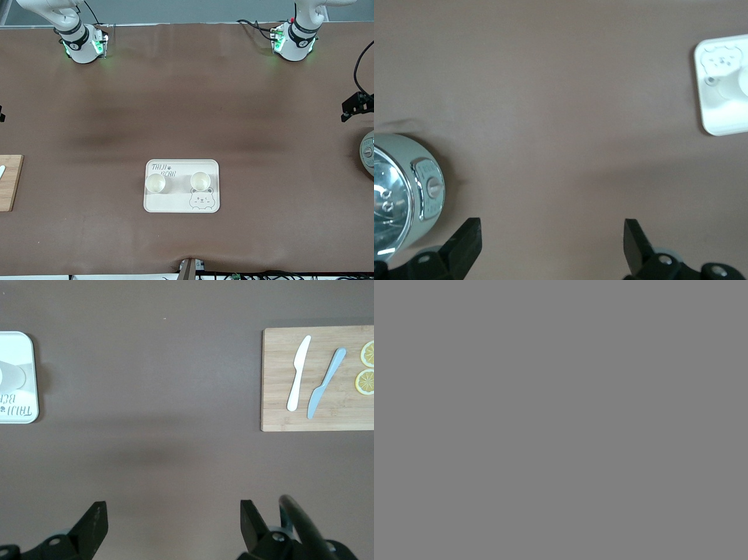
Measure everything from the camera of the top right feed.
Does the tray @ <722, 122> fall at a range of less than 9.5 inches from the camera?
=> no
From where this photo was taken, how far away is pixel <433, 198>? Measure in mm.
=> 478 millimetres
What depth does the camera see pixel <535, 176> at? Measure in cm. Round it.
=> 56 centimetres
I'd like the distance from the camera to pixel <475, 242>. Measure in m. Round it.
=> 0.15 metres
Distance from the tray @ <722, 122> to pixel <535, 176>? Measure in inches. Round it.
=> 18 inches
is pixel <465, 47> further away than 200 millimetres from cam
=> yes
